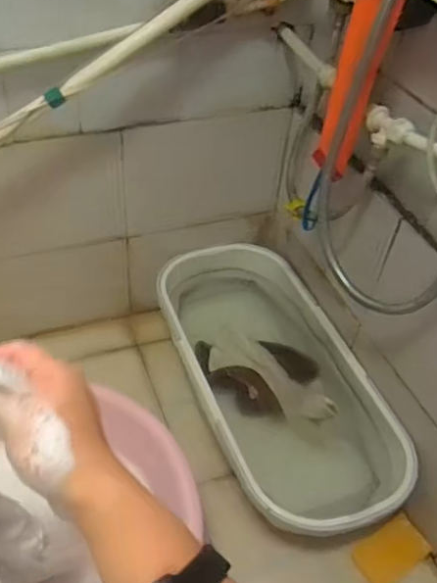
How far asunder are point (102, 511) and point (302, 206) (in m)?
0.582

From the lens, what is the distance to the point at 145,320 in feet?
3.489

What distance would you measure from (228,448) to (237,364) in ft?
0.649

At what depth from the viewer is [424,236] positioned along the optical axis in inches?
28.06

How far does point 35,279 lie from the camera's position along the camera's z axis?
3.304 ft

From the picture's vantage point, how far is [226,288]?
3.335 feet

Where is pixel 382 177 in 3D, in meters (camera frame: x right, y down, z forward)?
(0.223, -0.154, 0.784)

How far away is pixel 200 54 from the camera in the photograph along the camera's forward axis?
2.611 feet

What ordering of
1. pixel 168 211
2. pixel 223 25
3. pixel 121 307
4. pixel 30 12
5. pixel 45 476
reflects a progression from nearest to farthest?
pixel 45 476
pixel 30 12
pixel 223 25
pixel 168 211
pixel 121 307

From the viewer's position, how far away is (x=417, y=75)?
67.5 cm

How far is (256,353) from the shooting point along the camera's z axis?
3.153 feet

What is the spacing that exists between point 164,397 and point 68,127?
480 millimetres

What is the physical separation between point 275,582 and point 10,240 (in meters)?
0.674

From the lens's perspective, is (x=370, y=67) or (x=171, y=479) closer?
(x=370, y=67)

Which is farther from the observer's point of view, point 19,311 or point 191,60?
point 19,311

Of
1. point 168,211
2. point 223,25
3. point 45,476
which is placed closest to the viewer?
point 45,476

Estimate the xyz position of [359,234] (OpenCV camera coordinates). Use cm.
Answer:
(19.9, -8.0, 80.7)

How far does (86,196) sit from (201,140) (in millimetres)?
205

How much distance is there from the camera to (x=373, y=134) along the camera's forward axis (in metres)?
0.687

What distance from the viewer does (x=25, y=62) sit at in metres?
0.723

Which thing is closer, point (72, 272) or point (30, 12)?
point (30, 12)

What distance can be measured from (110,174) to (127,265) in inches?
6.88

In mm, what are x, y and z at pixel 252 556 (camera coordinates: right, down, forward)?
(45, 354, 734)
